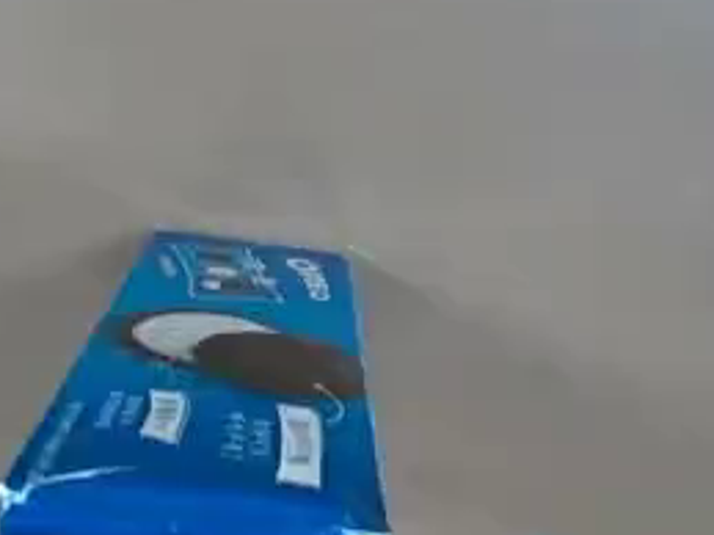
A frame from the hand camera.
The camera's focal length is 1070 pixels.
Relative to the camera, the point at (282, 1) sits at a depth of 31.4 cm.
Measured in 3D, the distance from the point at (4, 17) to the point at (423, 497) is 20.0 cm.
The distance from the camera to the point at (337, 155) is 32.5 cm.
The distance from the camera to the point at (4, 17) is 31.2 cm.
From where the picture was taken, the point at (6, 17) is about 31.2 cm away.
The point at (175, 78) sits 31.8 cm from the camera.
